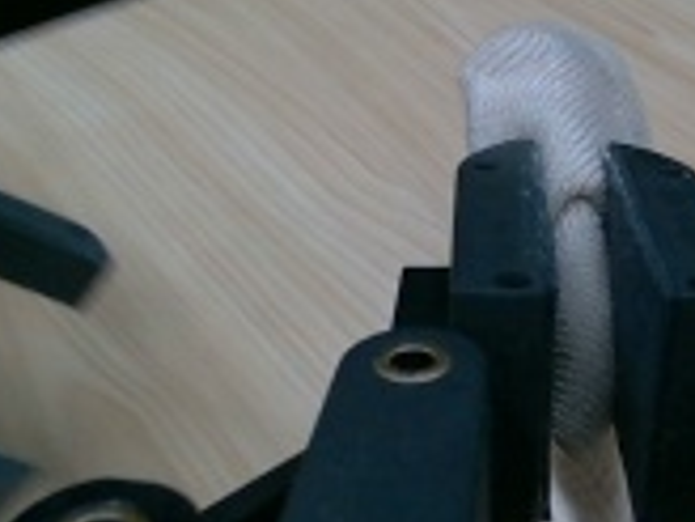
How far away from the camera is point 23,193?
357 mm

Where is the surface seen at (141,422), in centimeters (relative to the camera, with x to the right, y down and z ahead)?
(-5.8, 4.6, 28.3)

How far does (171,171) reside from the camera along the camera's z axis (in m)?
0.357

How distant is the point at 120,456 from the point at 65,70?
19.7 centimetres

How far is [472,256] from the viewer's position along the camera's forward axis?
0.082m

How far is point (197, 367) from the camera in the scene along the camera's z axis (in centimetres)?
29.5

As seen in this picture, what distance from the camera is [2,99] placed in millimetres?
398

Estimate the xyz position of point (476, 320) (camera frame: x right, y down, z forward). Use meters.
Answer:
(0.011, 0.005, 0.077)

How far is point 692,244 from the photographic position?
81 mm

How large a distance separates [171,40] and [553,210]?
0.341 metres

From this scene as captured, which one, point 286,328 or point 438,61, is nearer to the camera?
point 286,328

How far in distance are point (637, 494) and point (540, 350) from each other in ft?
0.059

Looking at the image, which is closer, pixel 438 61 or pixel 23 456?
pixel 23 456

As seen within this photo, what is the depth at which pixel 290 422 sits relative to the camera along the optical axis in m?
0.277

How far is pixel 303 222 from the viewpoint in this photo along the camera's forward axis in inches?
13.07

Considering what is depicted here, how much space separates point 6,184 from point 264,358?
0.133 metres

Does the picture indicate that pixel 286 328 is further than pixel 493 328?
Yes

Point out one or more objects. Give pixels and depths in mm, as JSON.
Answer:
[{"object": "lifted sock", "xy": [553, 137], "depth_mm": 111}]
